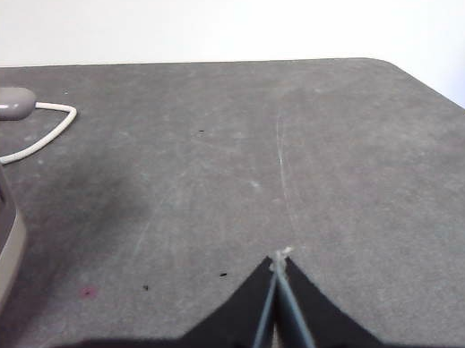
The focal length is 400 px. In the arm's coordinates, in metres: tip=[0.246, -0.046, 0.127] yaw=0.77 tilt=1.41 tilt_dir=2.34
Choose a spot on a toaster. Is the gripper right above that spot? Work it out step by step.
Toaster: at (1, 233)
Where the gripper would land: below the picture
Offset right in the picture ≈ -0.166 m
Offset up in the picture ≈ 0.093 m
Picture right, in the arm's axes = (cos(yaw), sin(yaw)) = (cos(0.77), sin(0.77)) = (0.718, 0.696)
Picture up, in the arm's axes = (-sin(yaw), cos(yaw)) = (-0.696, 0.718)
Move = offset right * picture right + offset up * picture up = -0.166 * (0.718, 0.696) + 0.093 * (-0.696, 0.718) = (-0.184, -0.049) m
New position = tip + move = (0.246, -0.046) + (-0.184, -0.049) = (0.062, -0.095) m
Distance to move = sqrt((-0.184)^2 + (-0.049)^2) = 0.190 m
Lined up (within 0.02 m)? 0.190 >= 0.02, so no
